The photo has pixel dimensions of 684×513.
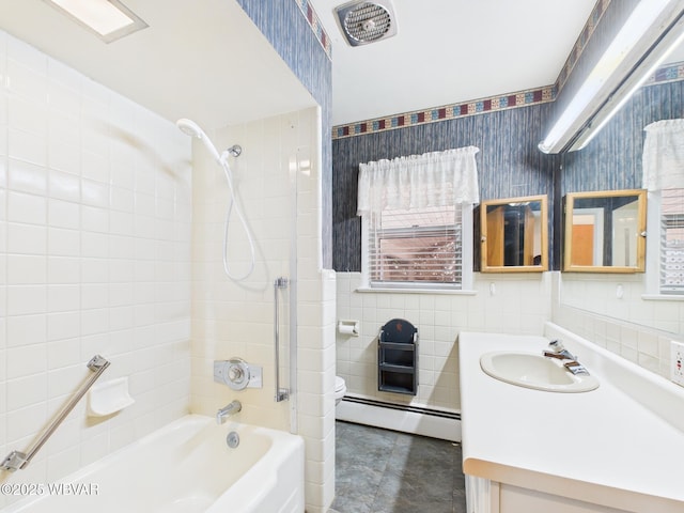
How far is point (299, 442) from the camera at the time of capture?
1469mm

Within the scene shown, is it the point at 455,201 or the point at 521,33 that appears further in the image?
the point at 455,201

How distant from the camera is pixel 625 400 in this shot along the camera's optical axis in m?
1.09

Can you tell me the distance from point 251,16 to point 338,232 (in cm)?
179

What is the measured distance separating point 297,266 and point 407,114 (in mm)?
1668

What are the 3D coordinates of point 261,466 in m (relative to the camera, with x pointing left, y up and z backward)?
(0.33, -0.86, -1.25)

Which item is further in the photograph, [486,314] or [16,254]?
[486,314]

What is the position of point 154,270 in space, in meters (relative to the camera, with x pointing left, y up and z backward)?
(0.97, -0.07, -1.57)

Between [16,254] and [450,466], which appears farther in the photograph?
[450,466]

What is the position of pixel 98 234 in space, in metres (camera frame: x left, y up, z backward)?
(1.05, 0.09, -1.32)

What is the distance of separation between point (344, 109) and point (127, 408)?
2357 millimetres

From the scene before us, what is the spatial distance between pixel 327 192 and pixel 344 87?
981mm

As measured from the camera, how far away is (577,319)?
1722 millimetres

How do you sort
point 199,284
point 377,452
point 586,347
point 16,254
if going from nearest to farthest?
1. point 16,254
2. point 586,347
3. point 199,284
4. point 377,452

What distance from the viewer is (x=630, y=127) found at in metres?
1.34

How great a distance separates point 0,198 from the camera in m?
1.03

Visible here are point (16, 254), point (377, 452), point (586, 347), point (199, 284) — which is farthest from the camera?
point (377, 452)

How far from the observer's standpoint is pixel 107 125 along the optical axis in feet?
4.49

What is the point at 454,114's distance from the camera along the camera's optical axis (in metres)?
2.32

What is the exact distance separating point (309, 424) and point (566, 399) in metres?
1.10

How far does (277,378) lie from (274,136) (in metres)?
1.26

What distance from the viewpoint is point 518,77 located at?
78.9 inches

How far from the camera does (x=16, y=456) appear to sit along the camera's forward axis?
1.03 m
